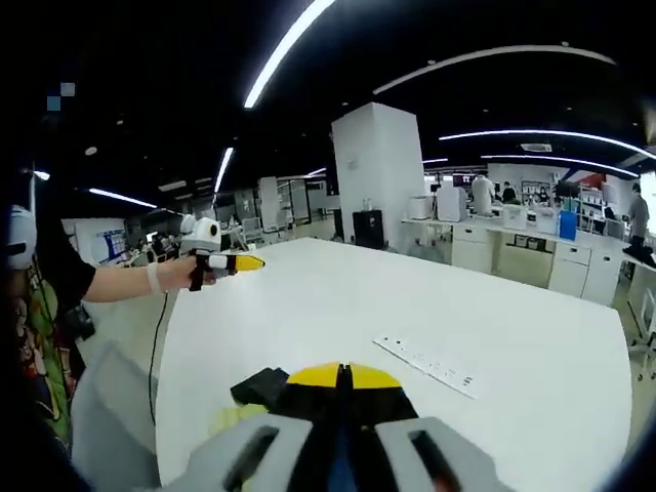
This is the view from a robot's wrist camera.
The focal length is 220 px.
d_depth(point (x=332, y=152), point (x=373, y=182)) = 1.02 m
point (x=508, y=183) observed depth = 4.20 m
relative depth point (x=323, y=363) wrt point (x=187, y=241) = 0.11 m
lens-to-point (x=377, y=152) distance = 2.68 m
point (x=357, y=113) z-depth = 2.72 m
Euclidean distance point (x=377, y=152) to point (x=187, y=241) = 2.88 m
